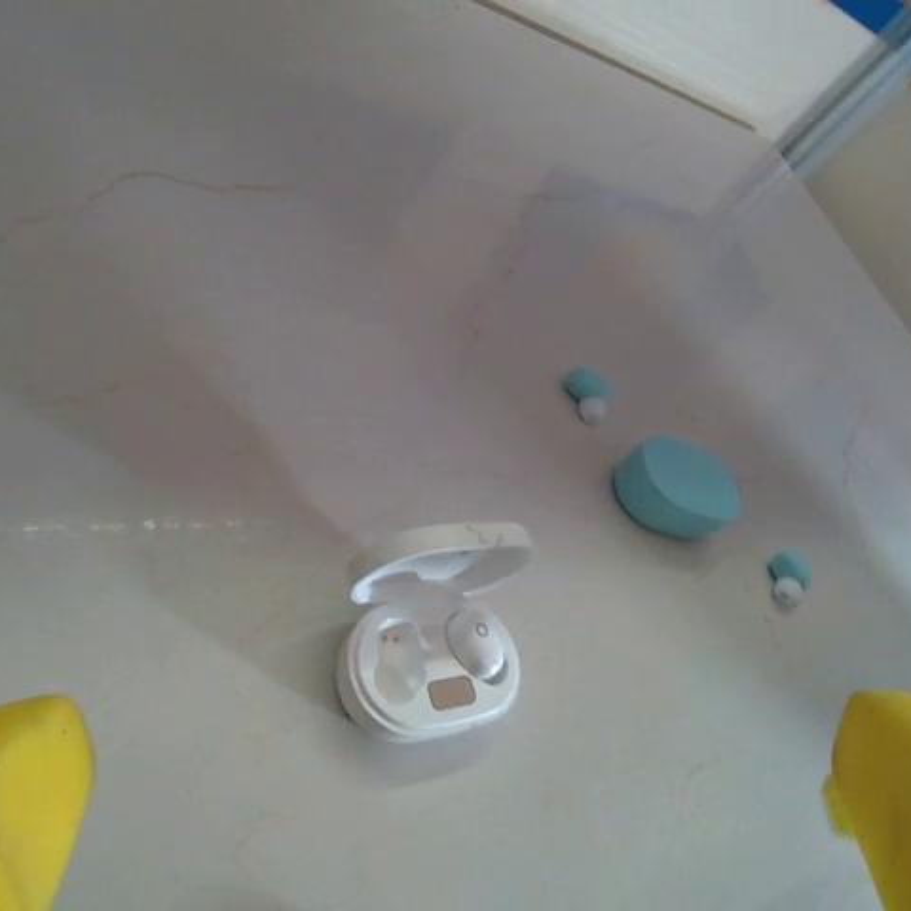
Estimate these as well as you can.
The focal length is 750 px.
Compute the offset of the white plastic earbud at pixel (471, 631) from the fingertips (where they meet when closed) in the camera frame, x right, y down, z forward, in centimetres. [0.5, 1.8, 13.3]
